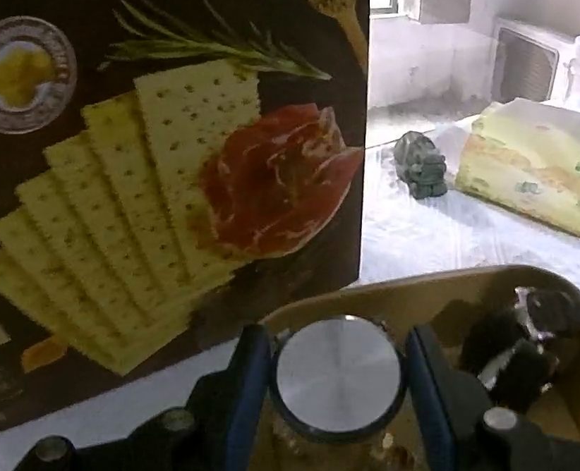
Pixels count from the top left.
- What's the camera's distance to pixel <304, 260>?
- 9 in
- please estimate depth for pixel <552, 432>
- 7 in
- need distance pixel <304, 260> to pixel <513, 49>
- 90 in
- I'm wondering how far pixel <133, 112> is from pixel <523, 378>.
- 6 in
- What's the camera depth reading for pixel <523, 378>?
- 5 in
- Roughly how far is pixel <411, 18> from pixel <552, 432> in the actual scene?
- 83 in
